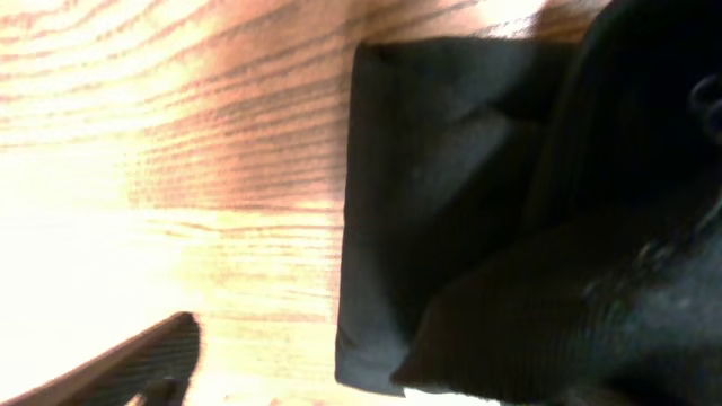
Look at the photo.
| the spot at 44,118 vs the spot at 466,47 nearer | the spot at 466,47 |
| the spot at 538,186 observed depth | 4.7 in |
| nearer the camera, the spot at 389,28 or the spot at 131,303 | the spot at 389,28 |
